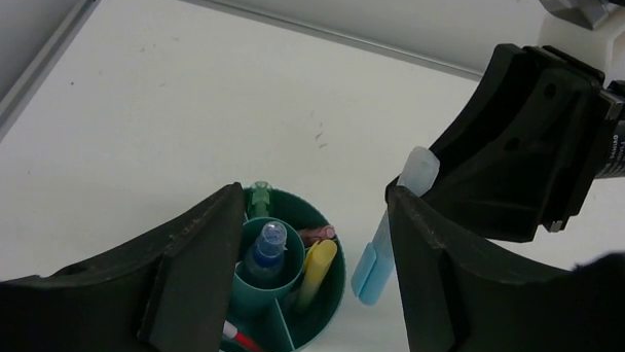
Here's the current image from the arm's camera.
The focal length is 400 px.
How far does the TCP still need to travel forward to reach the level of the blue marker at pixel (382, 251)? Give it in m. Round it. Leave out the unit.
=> 0.03
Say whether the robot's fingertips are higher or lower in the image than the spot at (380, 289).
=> higher
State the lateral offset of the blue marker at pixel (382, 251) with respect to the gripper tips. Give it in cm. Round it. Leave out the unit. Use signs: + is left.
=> -4
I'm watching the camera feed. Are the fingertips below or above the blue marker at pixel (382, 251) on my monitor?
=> above
